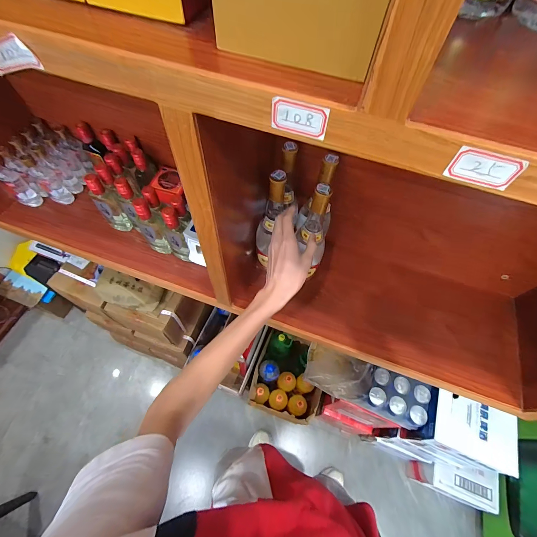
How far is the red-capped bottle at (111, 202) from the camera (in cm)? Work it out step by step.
Edge pixels: (88, 173), (125, 231)
True size ≈ 16.0 cm
Size in the image = √((125 - 88)² + (231 - 173)²) = 69 px
Focal length ≈ 280 px
Depth = focal length · true size / size in the image = 280 · 16.0 / 69 = 64.9 cm
